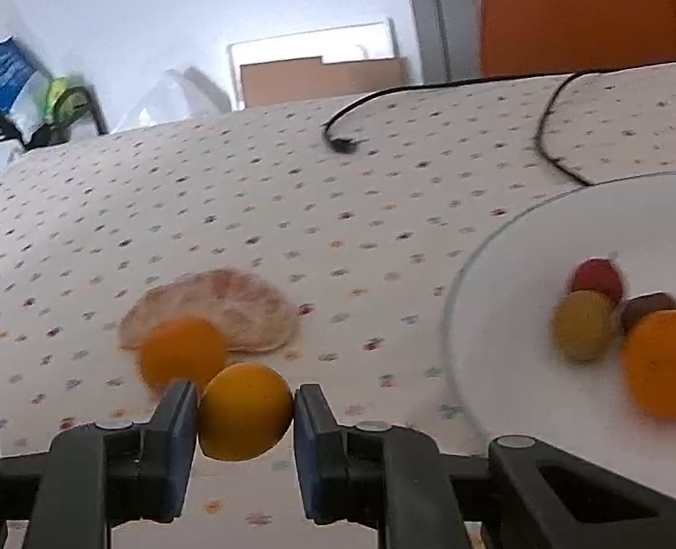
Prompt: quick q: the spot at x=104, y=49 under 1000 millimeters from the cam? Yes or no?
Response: No

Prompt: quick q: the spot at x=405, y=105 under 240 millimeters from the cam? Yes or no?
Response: No

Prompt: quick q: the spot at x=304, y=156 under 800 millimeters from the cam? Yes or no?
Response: Yes

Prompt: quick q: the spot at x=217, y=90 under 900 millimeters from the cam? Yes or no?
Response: No

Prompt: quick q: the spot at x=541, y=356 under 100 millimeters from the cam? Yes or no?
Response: No

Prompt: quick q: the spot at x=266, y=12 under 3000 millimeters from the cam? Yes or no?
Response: Yes

